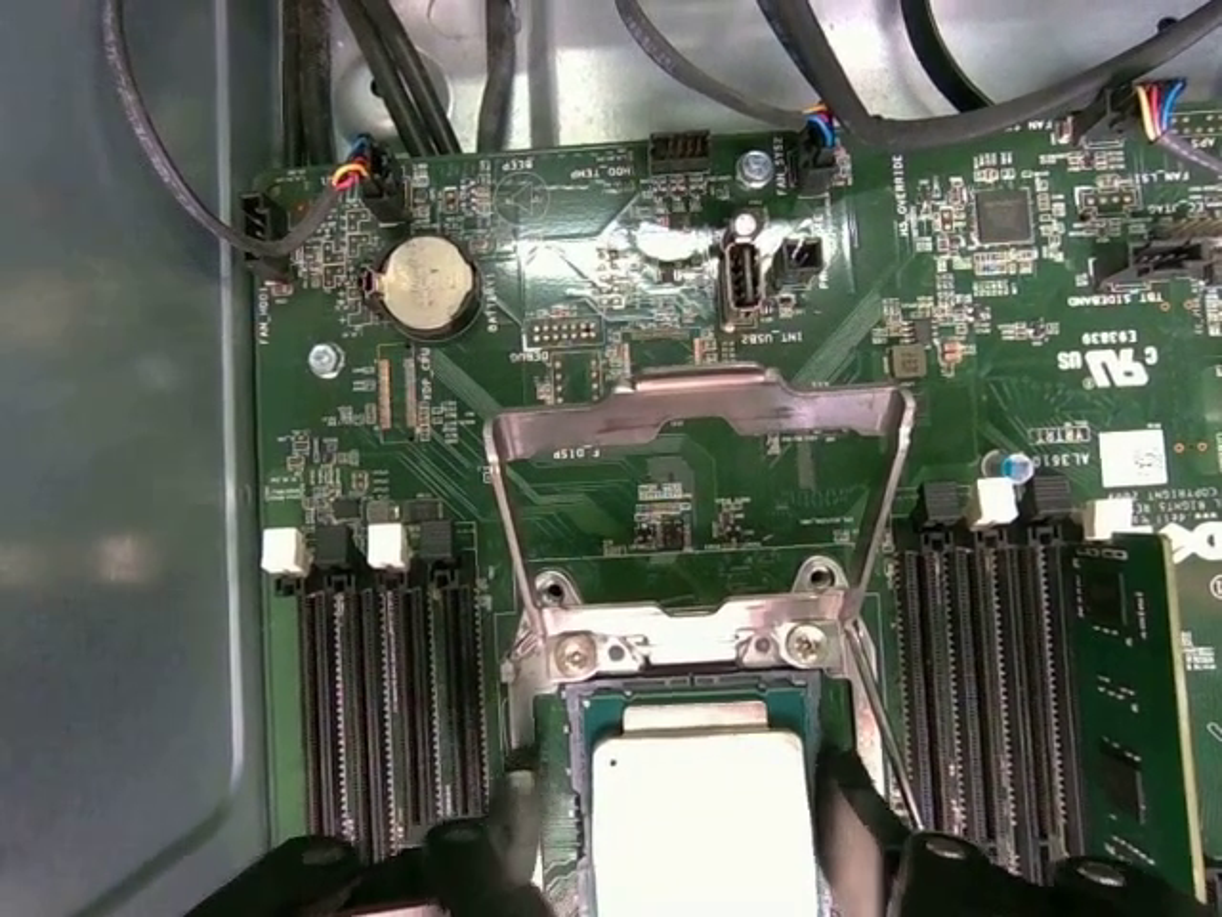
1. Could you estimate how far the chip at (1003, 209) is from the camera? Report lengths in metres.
0.159 metres from the camera.
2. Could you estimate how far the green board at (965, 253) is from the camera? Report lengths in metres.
0.159 metres from the camera.
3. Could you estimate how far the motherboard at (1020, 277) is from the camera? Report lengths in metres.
0.158 metres from the camera.
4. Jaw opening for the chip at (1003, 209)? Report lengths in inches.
Best guess: 0.4 inches.
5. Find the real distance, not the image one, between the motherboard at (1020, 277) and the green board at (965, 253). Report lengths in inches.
Roughly 0.5 inches in a straight line.
